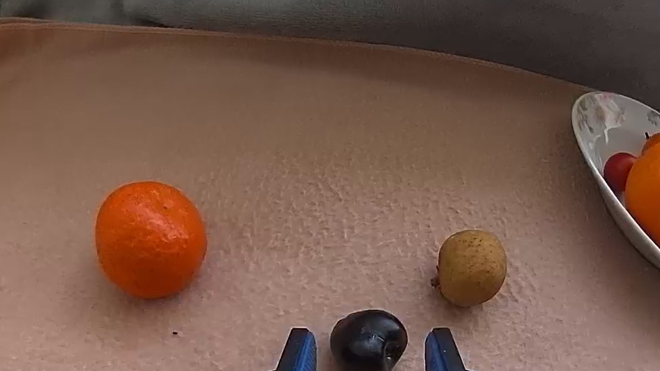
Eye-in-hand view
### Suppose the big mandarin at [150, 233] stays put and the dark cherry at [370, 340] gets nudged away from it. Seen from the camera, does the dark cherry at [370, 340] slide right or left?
right

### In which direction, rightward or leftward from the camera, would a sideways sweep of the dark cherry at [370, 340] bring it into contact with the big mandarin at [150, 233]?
leftward

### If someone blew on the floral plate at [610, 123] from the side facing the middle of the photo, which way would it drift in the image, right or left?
right

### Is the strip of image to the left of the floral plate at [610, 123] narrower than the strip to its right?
no

